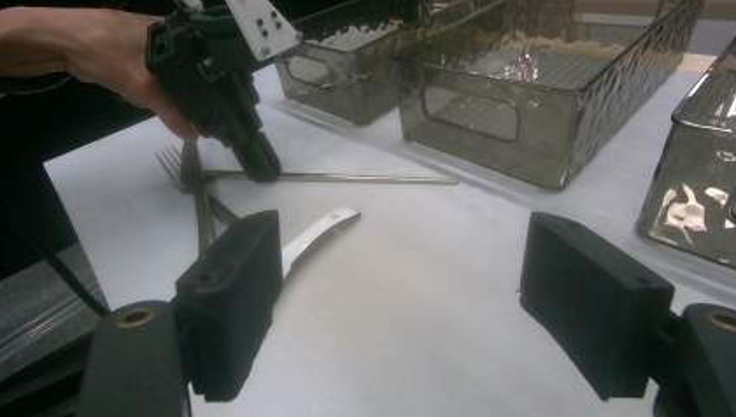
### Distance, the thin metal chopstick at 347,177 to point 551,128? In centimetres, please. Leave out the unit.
15.9

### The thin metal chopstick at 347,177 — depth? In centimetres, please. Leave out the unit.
32.4

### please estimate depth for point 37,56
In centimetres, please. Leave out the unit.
27.2

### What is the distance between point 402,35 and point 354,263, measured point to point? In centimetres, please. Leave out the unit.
23.9

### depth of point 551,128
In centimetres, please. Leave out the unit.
24.0

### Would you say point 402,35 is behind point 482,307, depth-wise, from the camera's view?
Yes.

